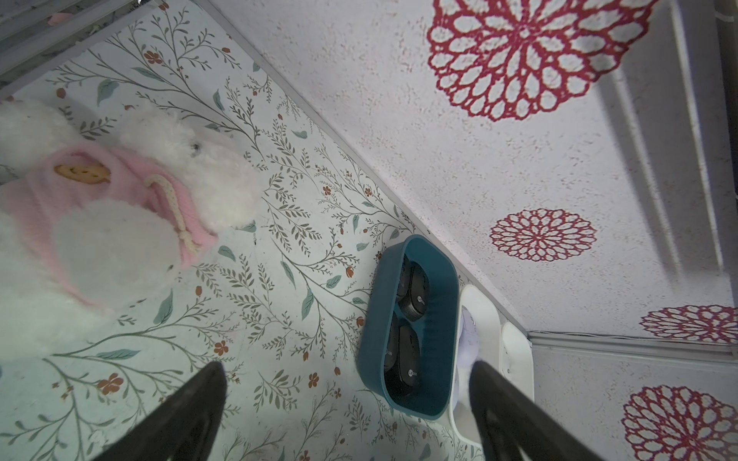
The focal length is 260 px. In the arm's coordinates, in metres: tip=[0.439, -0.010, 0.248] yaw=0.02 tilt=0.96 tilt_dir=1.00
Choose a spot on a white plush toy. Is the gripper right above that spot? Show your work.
White plush toy: at (111, 216)
Going straight down, the gripper lands at: (212, 331)
Offset right in the image ≈ -0.083 m
Offset up in the image ≈ 0.061 m
Image right, in the arm's axes = (cos(yaw), sin(yaw)) = (cos(0.02), sin(0.02)) = (1.000, 0.020)
Image up, in the arm's axes = (-sin(yaw), cos(yaw)) = (-0.020, 1.000)
Move = offset right × image right + offset up × image up = -0.083 × (1.000, 0.020) + 0.061 × (-0.020, 1.000) = (-0.084, 0.059) m
Target = tip + move = (0.439, -0.010) + (-0.084, 0.059) = (0.355, 0.049) m
Distance to move = √((-0.084)² + 0.059²) = 0.103 m
Lined up (within 0.02 m)? 0.103 ≥ 0.02, so no
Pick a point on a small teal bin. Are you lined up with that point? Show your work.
Small teal bin: at (426, 402)
Going straight down, the gripper lands at: (212, 331)
Offset right in the image ≈ 0.308 m
Offset up in the image ≈ -0.110 m
Image right, in the arm's axes = (cos(yaw), sin(yaw)) = (cos(0.02), sin(0.02)) = (1.000, 0.020)
Image up, in the arm's axes = (-sin(yaw), cos(yaw)) = (-0.020, 1.000)
Move = offset right × image right + offset up × image up = 0.308 × (1.000, 0.020) + (-0.110) × (-0.020, 1.000) = (0.310, -0.104) m
Target = tip + move = (0.439, -0.010) + (0.310, -0.104) = (0.749, -0.114) m
Distance to move = √(0.310² + (-0.104)²) = 0.327 m
Lined up (within 0.02 m)? 0.327 ≥ 0.02, so no
